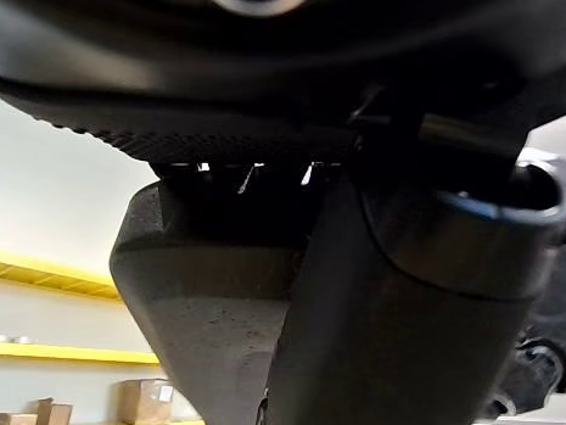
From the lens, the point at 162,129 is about 2.6 inches away.
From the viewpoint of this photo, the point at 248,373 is 4.1 inches away.
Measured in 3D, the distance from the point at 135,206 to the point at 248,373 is 2.2 inches.
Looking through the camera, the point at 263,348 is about 3.8 inches away.
